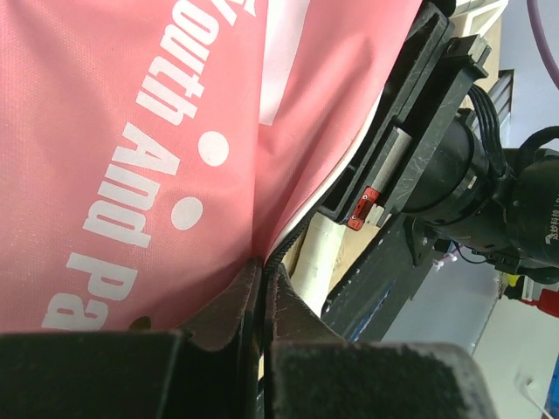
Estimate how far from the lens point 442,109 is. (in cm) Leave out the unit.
14

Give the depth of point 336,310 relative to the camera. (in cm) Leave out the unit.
29

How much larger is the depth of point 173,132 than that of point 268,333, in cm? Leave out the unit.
5

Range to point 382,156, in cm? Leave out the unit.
14

